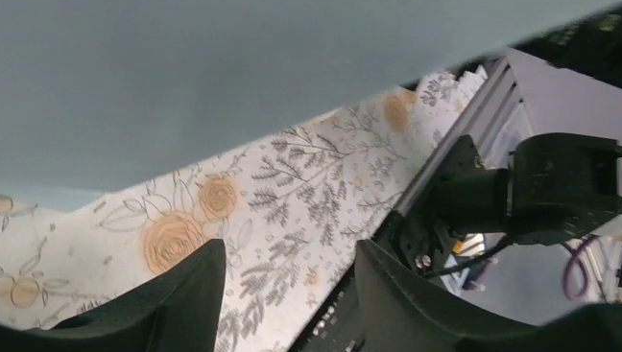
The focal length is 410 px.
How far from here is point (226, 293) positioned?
0.26 meters

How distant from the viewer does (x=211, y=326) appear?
0.379 ft

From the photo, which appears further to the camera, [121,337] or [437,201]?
[437,201]

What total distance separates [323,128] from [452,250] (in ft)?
0.67

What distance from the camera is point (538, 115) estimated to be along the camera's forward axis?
2.167 ft

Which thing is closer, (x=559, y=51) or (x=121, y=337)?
(x=121, y=337)

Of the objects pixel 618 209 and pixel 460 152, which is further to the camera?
pixel 460 152

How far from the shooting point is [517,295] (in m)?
0.54

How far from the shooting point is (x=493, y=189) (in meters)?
0.38

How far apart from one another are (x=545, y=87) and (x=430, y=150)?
0.31 m

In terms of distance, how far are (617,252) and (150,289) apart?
1.07 metres

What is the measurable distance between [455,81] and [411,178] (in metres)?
0.17

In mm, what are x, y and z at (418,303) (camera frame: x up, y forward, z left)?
(-27, 86, -22)

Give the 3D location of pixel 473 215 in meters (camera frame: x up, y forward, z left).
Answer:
(-0.038, 0.399, -0.156)

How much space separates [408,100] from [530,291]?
0.34 meters

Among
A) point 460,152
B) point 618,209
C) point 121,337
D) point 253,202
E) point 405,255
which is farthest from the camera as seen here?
point 460,152

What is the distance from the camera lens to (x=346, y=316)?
1.065 feet

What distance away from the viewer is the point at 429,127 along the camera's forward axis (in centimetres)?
45.6

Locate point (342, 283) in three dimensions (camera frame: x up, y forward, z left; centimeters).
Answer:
(-8.7, 33.0, -2.5)

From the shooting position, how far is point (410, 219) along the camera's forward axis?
39.3cm

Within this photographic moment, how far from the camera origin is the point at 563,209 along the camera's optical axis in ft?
1.07

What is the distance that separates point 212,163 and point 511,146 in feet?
1.58

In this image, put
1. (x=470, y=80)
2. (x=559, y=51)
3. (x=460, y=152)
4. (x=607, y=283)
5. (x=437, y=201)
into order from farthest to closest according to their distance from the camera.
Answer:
(x=607, y=283), (x=470, y=80), (x=460, y=152), (x=437, y=201), (x=559, y=51)
